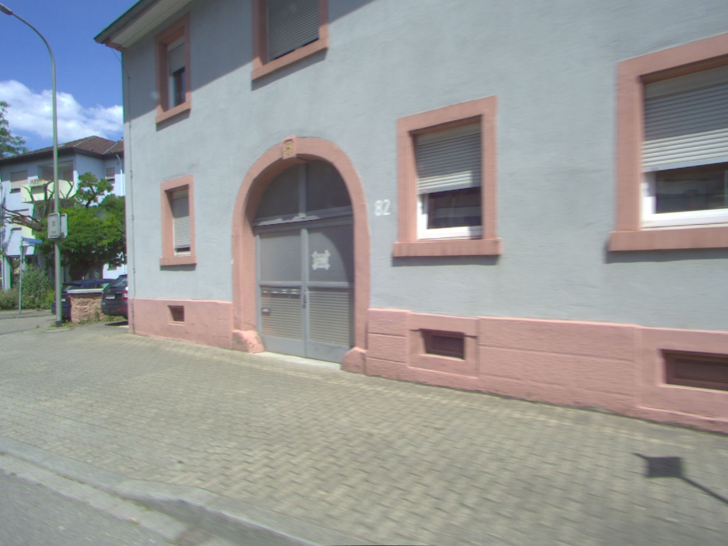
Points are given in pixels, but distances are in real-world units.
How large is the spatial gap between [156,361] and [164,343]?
6.04ft

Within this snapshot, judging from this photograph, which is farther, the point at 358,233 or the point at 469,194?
the point at 358,233

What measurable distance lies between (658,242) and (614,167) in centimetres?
81

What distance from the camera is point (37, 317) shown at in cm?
1724

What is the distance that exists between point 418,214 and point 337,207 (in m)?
1.60

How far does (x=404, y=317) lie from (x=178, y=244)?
251 inches

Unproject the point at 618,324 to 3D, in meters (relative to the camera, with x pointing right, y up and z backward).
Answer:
(2.41, -0.47, -4.16)

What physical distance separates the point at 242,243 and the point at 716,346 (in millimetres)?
6991

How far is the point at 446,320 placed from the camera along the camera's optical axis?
5341mm

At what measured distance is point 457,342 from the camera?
5.40 m

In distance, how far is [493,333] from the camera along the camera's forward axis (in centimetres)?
494

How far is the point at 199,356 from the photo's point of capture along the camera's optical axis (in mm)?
7853

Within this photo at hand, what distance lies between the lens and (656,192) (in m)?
4.21

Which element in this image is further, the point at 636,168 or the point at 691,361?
the point at 636,168

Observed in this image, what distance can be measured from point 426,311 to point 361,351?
122 cm

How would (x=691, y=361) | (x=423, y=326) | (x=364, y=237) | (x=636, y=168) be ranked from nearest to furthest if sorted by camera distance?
(x=691, y=361)
(x=636, y=168)
(x=423, y=326)
(x=364, y=237)

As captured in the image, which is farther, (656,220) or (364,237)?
(364,237)

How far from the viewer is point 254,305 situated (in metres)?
8.36

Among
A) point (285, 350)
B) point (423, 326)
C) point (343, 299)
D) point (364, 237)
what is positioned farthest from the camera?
point (285, 350)

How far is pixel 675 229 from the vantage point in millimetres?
4107

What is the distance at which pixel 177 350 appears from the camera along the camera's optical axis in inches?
330

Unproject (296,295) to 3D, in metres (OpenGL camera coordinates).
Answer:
(-1.14, -0.37, -7.68)

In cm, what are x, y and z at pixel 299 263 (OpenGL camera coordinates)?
(-109, 15, -761)
